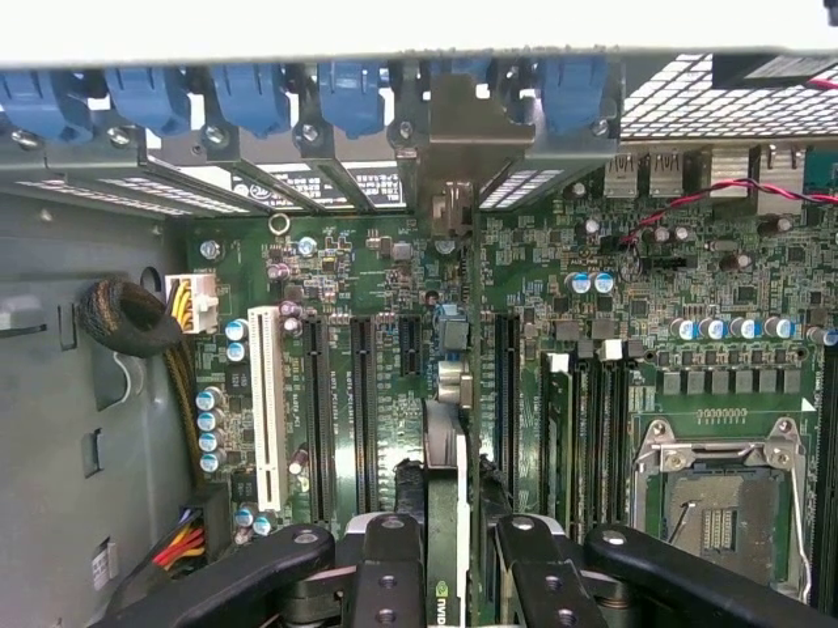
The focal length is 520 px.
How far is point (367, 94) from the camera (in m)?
0.10
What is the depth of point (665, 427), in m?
0.22
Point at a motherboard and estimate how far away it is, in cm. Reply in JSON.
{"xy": [733, 274], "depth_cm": 21.8}
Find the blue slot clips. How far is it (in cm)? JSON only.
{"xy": [352, 98], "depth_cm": 9.6}
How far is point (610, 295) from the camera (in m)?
0.22
